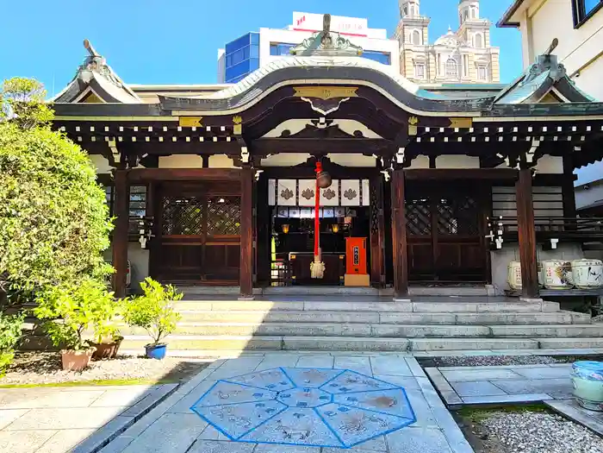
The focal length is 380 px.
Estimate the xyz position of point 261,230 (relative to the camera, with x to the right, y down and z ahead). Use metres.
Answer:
(-1.07, 0.12, 10.19)

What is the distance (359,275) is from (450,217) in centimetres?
295

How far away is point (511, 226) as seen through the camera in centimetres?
978

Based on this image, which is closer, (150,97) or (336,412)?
(336,412)

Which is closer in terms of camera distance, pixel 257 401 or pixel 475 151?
pixel 257 401

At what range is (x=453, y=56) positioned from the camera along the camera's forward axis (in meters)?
59.4

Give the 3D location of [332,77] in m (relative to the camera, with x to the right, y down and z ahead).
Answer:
(0.58, -2.76, 7.04)

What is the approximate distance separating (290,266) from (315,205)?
4.34m

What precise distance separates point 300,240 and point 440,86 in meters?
8.54

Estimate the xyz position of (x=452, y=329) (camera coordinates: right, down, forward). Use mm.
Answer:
(2709, 1837, 6809)

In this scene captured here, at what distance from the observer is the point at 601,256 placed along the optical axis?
9.72 m

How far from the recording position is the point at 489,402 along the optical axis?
4.08 meters

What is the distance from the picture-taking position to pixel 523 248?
8133 millimetres

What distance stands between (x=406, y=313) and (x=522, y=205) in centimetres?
364

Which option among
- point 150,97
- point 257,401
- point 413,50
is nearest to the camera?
point 257,401

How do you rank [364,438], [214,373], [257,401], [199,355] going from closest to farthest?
[364,438] → [257,401] → [214,373] → [199,355]

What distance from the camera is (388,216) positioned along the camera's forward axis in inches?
401

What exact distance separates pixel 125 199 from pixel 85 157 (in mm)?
2595

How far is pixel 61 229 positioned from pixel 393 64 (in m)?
50.3

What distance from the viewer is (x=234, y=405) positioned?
13.0ft

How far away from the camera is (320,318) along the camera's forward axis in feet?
23.4

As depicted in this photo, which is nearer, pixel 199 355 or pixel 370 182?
pixel 199 355

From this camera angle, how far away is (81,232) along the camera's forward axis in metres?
5.60
